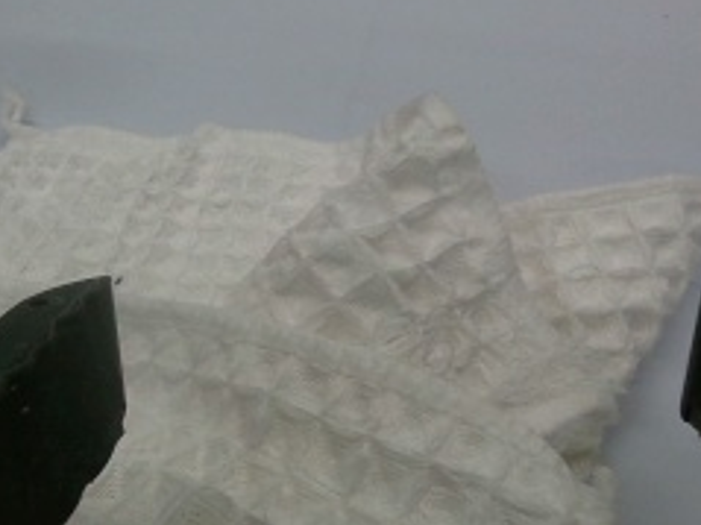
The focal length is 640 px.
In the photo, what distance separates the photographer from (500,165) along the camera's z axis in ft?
0.723

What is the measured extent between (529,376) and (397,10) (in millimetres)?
208

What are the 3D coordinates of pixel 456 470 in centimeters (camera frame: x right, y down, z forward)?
(2.0, 3.9, 11.9)

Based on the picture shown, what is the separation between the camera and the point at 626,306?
168 millimetres

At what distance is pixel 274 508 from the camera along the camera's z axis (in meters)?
0.116

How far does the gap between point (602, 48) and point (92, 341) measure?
0.249m

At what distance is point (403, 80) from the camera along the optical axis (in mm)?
258

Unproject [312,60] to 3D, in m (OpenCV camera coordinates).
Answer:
(-0.016, -0.086, 0.272)

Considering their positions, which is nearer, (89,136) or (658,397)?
(658,397)

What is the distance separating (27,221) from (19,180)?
0.024 metres

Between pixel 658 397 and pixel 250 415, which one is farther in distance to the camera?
pixel 658 397

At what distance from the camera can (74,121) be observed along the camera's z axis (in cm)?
25.2

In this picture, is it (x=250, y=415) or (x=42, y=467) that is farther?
(x=250, y=415)

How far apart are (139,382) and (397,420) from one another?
2.57 inches

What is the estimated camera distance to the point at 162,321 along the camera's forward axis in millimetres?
160

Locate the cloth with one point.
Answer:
[376,359]

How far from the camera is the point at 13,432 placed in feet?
0.220

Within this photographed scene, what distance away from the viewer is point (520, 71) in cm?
25.8
